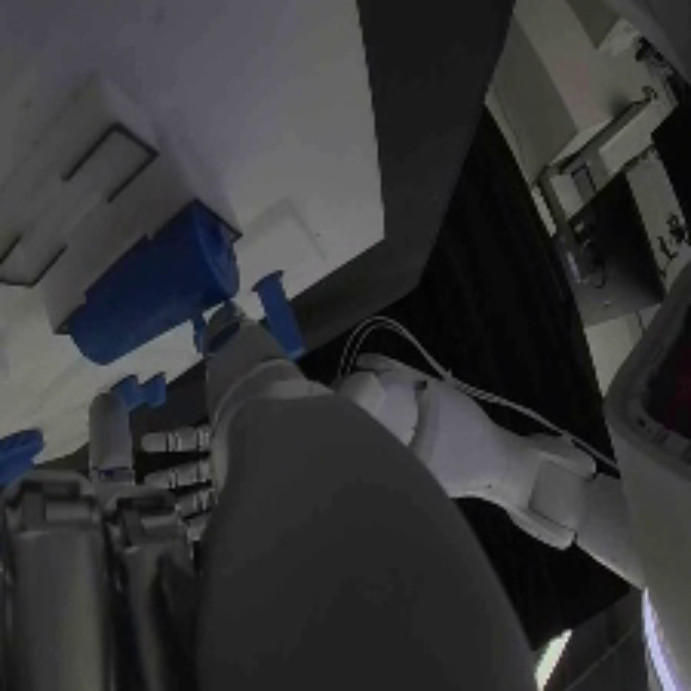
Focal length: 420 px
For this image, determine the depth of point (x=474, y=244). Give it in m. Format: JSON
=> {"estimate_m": 1.322}
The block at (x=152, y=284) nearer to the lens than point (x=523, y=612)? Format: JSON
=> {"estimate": true}
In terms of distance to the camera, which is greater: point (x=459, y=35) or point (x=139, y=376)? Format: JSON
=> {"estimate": "point (x=139, y=376)"}
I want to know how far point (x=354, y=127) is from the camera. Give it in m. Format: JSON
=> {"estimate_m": 0.184}
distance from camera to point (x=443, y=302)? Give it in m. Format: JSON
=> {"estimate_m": 1.348}
